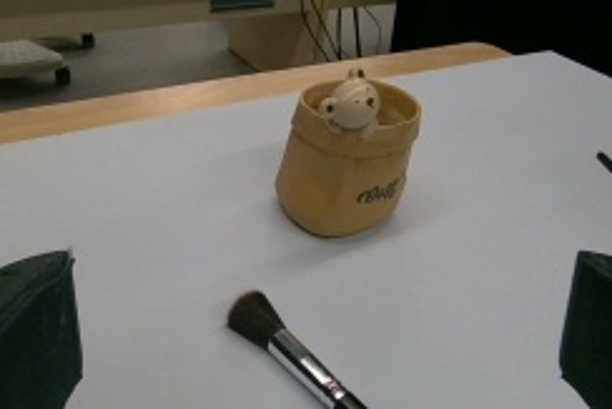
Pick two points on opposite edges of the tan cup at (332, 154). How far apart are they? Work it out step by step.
Physical span ≈ 7.5 cm
Edges: (289, 142), (405, 174)
Apparent span = √((405 − 289)² + (174 − 142)²) = 120 px
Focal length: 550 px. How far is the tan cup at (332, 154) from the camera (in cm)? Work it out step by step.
Depth = focal length × physical span ÷ apparent span = 550 × 7.5 ÷ 120 = 34.4 cm
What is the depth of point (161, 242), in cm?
33.6
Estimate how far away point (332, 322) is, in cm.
29.5
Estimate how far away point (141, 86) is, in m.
1.914
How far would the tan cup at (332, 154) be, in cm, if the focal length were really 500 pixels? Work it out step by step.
Depth = focal length × physical span ÷ apparent span = 500 × 7.5 ÷ 120 = 31.2 cm
